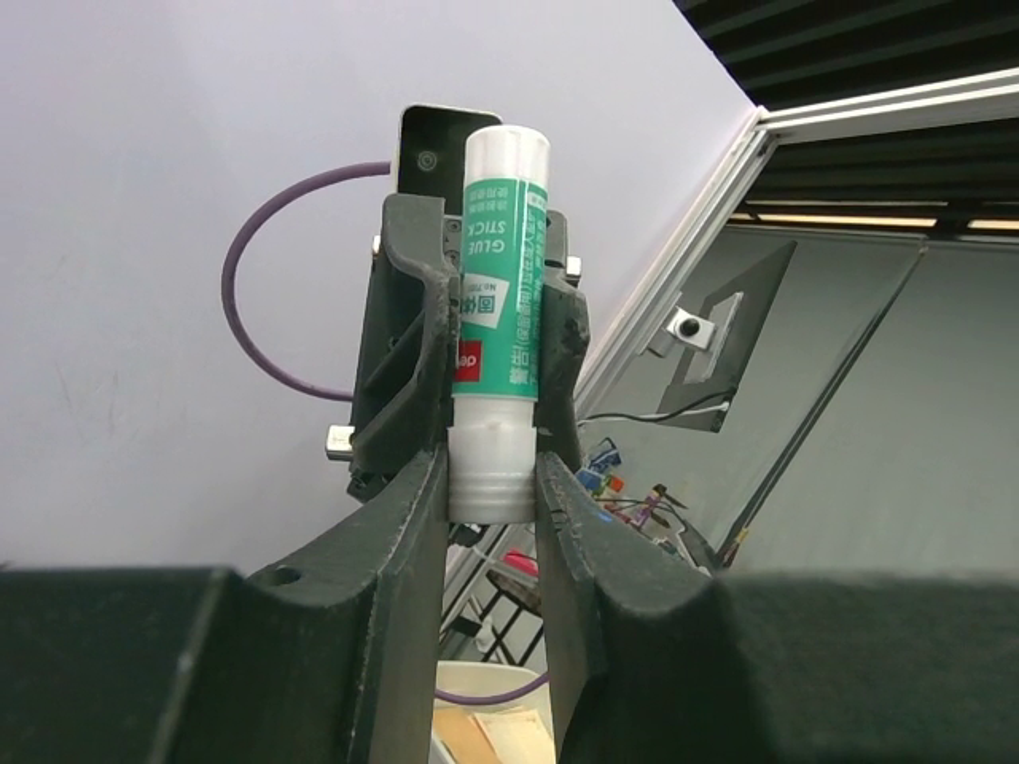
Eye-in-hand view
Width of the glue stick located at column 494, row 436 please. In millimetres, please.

17 mm

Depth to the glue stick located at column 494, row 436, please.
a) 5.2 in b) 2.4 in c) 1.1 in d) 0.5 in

a)

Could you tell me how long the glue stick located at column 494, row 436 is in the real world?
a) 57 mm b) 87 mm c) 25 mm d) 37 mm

b)

